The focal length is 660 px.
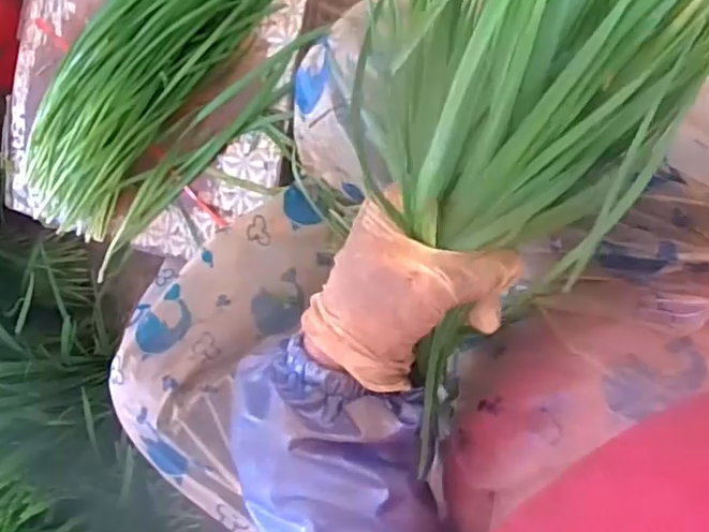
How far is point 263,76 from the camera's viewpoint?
2.056 ft

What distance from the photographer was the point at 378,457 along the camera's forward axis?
12.49 inches

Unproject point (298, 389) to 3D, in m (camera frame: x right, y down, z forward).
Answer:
(-0.029, 0.059, 0.316)

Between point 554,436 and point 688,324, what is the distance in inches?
3.47

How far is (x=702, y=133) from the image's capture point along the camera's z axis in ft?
1.24

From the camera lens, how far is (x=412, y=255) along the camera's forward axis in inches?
12.30

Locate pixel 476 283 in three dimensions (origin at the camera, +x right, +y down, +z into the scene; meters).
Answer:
(0.058, 0.008, 0.312)

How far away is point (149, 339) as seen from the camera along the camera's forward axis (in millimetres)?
519

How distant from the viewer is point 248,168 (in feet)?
2.10

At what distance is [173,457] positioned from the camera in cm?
48.7

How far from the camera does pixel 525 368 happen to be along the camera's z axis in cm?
34.0

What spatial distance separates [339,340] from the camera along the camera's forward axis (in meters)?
0.31

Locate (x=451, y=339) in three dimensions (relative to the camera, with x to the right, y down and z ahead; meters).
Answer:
(0.049, 0.038, 0.339)
